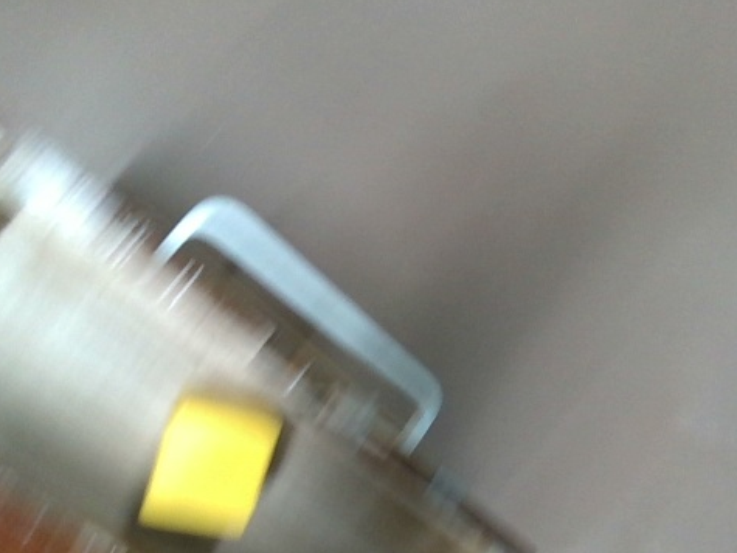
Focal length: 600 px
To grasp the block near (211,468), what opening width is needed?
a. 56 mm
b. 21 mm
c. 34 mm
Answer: a.
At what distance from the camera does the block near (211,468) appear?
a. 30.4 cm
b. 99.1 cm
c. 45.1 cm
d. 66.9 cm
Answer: a.
